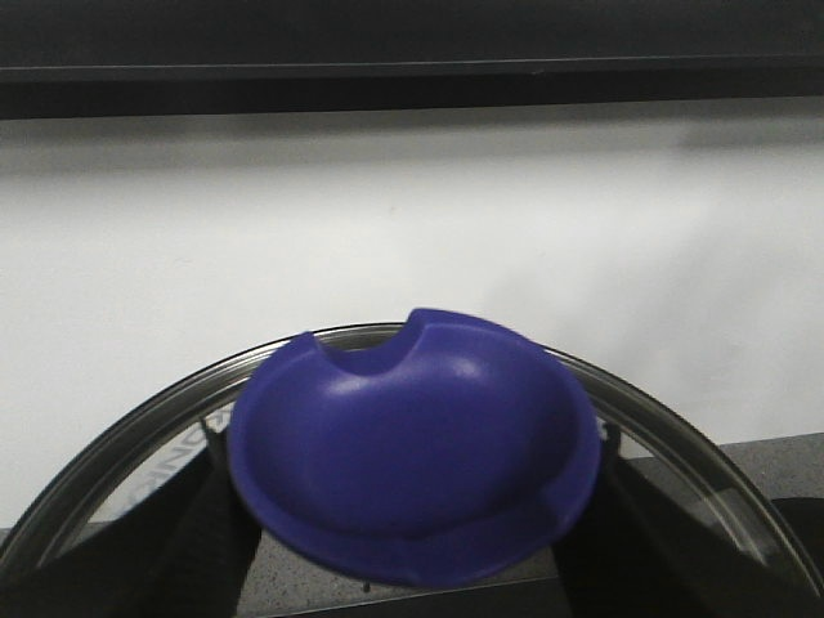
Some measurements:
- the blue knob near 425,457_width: 5.6 centimetres
